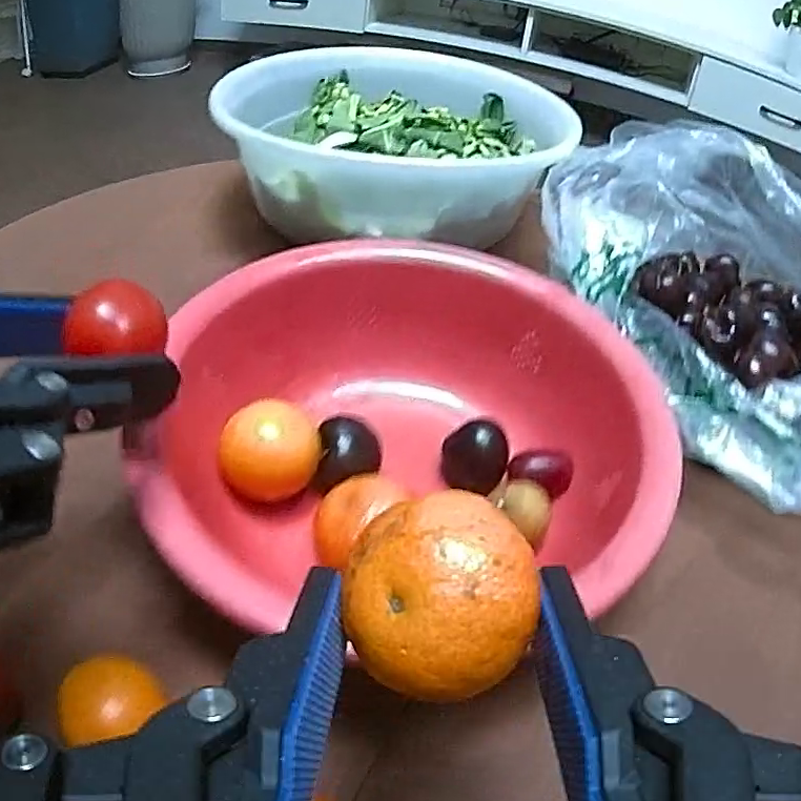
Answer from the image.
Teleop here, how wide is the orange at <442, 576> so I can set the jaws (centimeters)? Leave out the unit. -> 3.4
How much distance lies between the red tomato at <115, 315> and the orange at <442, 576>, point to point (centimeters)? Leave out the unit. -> 11.8
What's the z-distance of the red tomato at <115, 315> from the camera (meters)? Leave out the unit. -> 0.159
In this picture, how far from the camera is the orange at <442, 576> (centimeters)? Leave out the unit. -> 10.3
